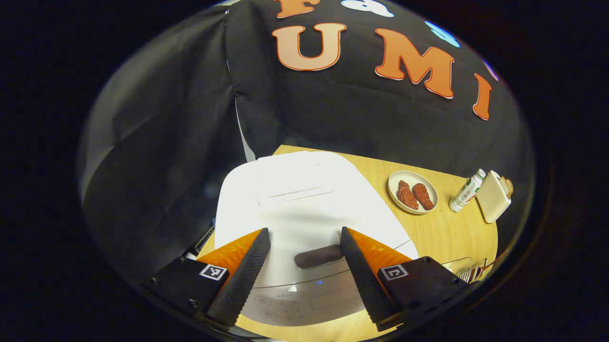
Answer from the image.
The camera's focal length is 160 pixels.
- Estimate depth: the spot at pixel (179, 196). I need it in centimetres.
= 48.7
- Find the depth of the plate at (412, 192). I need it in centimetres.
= 40.9
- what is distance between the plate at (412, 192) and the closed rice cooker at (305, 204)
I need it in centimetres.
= 41.7
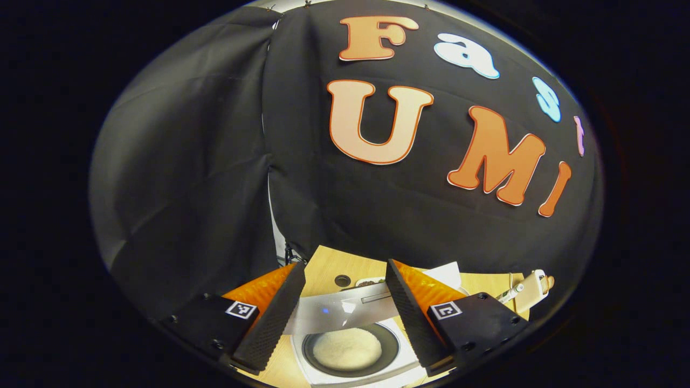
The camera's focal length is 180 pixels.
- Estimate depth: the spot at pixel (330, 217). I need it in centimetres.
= 70.6
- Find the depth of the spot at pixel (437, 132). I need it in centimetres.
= 39.4
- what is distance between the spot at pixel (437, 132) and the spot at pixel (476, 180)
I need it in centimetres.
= 20.6
